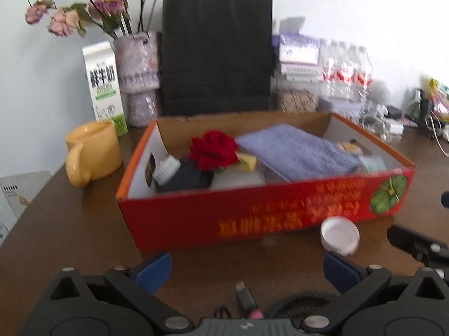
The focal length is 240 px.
Q1. For an arm entering from the left edge of the camera's view, which of the red rose at 212,152 or the yellow mug is first in line?
A1. The yellow mug

Q2. In this photo, which edge of the yellow mug faces toward the red rose at 212,152: right or left?
A2. Right

Q3. Of left or right, which half of the picture contains the part of the blue-grey cloth at 296,155?
A3. Right

Q4. For the longest reach from an image edge to the blue-grey cloth at 296,155, should the arm enter from the right or left edge?
A4. Left

